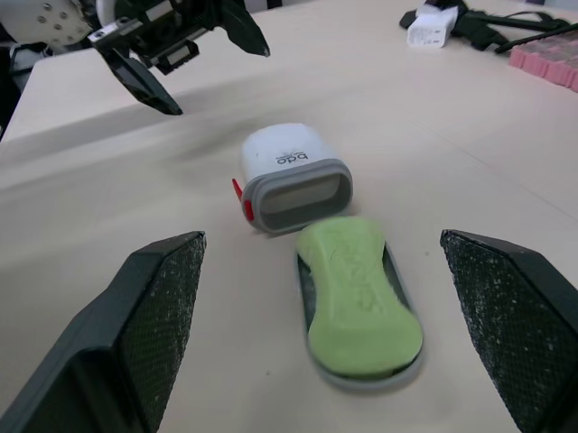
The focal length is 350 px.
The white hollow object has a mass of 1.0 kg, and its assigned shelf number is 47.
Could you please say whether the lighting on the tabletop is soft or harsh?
The lighting is fairly soft, with only faint, blurry shadows on the table.
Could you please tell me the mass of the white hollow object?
The mass of the white hollow object is 1.0 kg.
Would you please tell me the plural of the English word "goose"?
Geese.
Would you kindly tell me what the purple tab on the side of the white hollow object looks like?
The tab on the side of that object is actually red, not purple.
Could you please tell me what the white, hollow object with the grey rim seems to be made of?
It seems to be made of plastic.
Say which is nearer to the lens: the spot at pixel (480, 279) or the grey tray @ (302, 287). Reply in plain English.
The spot at pixel (480, 279) is nearer the lens.
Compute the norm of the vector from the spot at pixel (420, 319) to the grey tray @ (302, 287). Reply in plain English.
Close to 0.062 meters.
